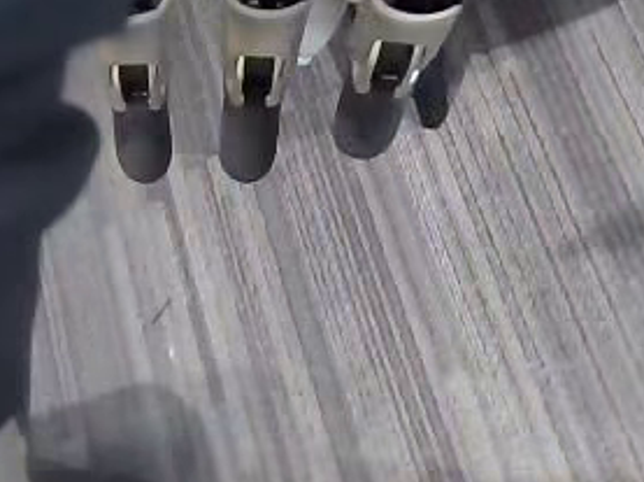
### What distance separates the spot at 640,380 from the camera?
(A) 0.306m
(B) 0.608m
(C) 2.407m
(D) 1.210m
B

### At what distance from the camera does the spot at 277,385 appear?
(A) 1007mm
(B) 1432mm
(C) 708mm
C

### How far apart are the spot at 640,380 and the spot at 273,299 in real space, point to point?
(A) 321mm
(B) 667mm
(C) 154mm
A

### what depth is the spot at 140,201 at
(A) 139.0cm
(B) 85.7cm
B

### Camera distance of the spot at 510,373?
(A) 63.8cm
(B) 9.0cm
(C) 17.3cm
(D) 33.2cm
A

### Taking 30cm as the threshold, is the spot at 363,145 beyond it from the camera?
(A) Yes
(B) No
B

